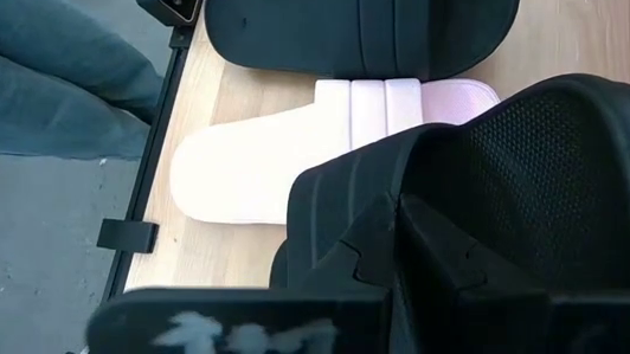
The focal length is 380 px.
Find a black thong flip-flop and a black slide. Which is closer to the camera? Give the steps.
Black thong flip-flop: at (391, 10), depth ≈ 24.6 cm
Black slide: at (566, 177), depth ≈ 10.6 cm
Depths: 10.6 < 24.6
Closer: black slide
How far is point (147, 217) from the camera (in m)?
0.328
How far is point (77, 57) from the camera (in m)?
0.696
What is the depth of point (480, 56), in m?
0.262
